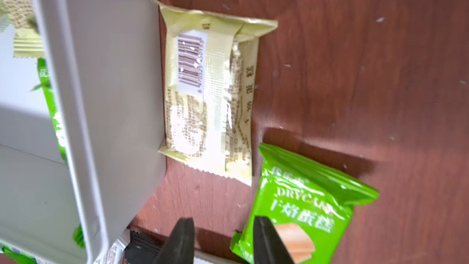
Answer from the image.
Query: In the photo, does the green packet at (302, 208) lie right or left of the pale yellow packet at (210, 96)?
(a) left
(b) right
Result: b
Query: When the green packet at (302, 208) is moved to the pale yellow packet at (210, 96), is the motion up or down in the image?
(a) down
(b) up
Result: b
